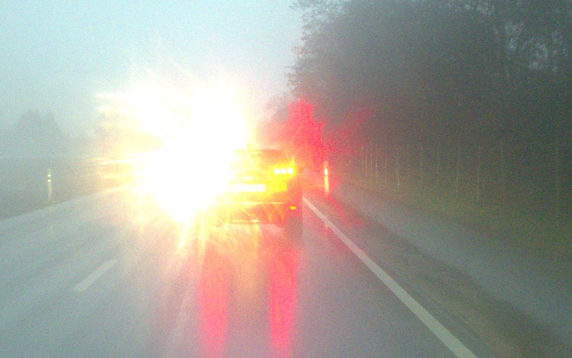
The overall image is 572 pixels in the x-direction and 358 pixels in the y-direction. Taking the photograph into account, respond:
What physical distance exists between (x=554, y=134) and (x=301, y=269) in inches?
752

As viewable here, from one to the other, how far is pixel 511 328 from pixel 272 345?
29.1ft

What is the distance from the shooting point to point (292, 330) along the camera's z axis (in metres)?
21.8

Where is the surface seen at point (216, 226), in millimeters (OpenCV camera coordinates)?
(-1067, 720, 21738)

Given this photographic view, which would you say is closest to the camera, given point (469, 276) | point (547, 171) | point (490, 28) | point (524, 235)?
point (469, 276)

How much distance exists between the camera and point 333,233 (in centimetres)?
2191

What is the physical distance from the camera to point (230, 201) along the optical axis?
21.7 metres

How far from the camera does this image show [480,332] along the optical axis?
12645 millimetres

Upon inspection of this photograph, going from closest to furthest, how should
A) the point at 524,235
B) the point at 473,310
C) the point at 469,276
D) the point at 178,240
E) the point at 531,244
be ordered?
the point at 473,310, the point at 469,276, the point at 178,240, the point at 531,244, the point at 524,235

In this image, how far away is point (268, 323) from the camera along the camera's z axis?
71.1 feet

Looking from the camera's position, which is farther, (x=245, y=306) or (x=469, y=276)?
(x=245, y=306)

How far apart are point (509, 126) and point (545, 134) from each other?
389 centimetres

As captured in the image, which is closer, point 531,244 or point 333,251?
point 333,251

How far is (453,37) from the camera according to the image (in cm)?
3759

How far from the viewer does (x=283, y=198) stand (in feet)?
71.3

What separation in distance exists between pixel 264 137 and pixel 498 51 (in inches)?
738

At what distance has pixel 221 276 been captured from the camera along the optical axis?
71.3 ft

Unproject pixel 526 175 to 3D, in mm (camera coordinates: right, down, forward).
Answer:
(6836, -84, 40140)

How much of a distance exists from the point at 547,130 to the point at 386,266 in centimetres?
2195

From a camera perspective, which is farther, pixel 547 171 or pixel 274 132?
pixel 547 171

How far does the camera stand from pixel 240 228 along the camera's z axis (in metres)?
21.9

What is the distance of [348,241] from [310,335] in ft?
5.09

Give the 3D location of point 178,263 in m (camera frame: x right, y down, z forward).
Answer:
(-1.65, 1.30, 21.66)
